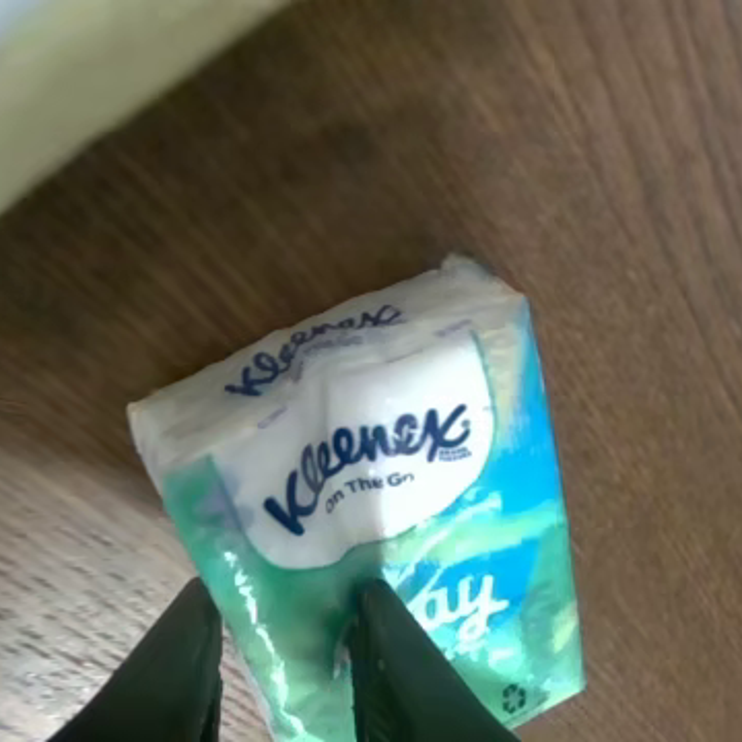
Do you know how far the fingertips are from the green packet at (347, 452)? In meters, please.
0.029

